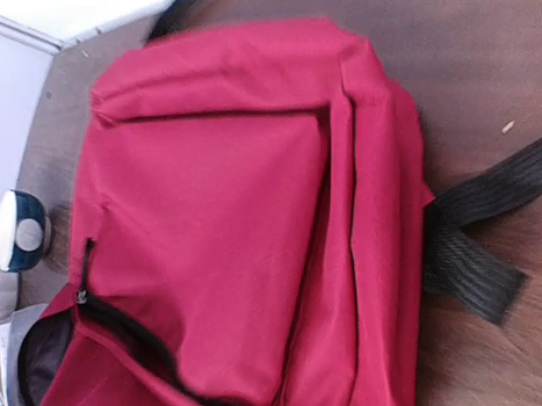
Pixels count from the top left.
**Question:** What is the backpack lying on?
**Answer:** A brown wood-look surface

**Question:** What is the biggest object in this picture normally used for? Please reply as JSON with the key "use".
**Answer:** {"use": "carrying belongings"}

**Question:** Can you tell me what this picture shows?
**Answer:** A red backpack with black straps and a partly open front pocket lies on a brown wood-look surface, with a small dark teal and white object off to the left.

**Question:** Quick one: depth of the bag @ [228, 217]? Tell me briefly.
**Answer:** About 21.0 cm.

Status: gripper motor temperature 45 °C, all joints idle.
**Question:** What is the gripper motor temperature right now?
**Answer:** The gripper motor temperature is 45 °C.

